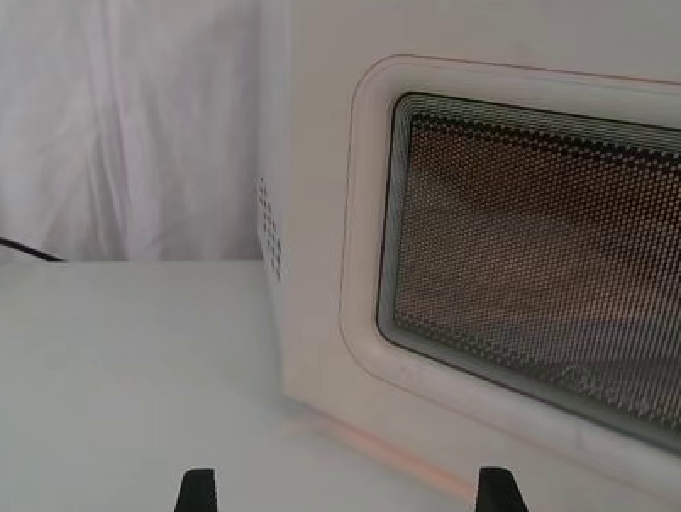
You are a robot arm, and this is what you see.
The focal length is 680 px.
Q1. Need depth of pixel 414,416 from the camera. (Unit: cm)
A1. It's about 37.2 centimetres away.

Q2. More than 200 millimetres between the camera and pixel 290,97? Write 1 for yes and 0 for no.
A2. 1

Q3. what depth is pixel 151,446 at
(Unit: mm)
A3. The camera is 362 millimetres from pixel 151,446.

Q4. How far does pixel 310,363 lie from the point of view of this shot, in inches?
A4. 15.0 inches.

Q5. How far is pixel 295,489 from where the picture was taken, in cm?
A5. Roughly 33.7 centimetres.

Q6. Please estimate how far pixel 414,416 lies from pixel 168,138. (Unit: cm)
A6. 40.1 centimetres or so.

